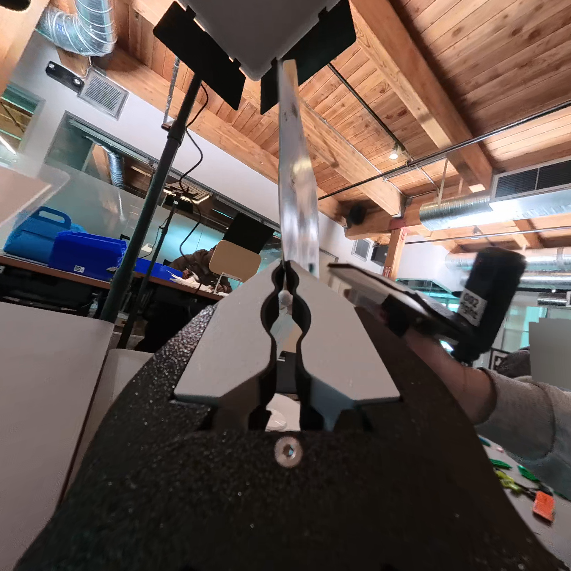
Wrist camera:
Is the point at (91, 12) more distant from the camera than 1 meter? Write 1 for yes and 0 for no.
1

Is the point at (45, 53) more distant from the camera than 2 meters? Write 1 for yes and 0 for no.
1

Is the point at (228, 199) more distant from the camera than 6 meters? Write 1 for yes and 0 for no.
0

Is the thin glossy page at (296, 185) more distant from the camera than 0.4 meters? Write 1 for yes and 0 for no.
0

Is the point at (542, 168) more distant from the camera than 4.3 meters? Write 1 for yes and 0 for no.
0

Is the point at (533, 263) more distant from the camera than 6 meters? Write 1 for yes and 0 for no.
0

